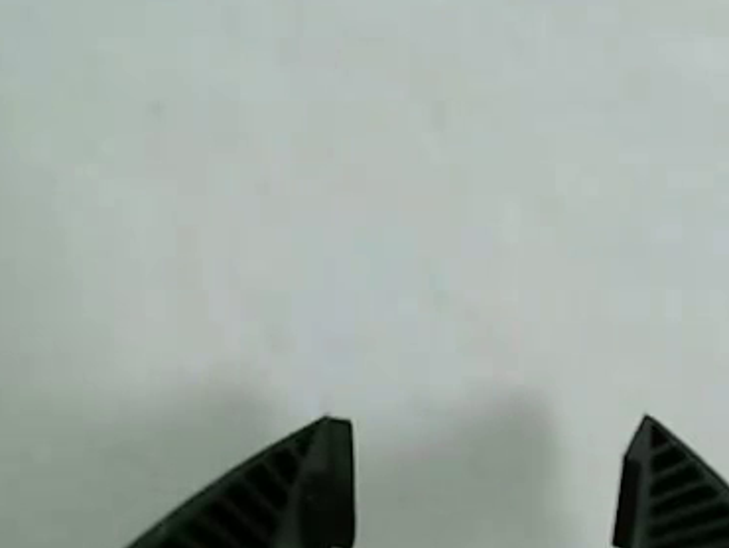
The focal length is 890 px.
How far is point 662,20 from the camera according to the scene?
0.598ft

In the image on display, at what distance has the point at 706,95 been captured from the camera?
0.18m

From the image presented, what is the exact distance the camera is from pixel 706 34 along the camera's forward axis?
18.1cm

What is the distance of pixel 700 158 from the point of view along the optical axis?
0.18 metres
